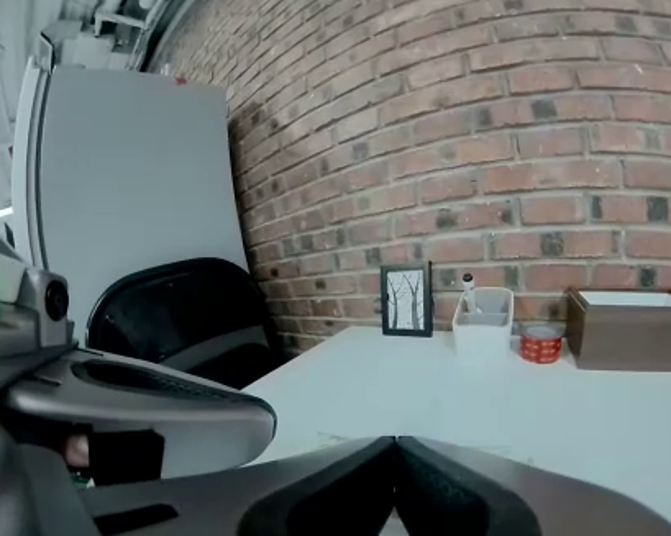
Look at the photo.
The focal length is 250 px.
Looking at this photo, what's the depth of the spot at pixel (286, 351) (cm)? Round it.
85cm.
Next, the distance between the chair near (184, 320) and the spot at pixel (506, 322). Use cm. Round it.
64cm.
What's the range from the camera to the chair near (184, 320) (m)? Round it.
0.54m.
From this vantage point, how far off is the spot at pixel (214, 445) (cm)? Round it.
8cm.
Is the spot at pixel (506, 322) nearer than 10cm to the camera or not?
No.
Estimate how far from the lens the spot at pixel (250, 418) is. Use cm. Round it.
10cm.
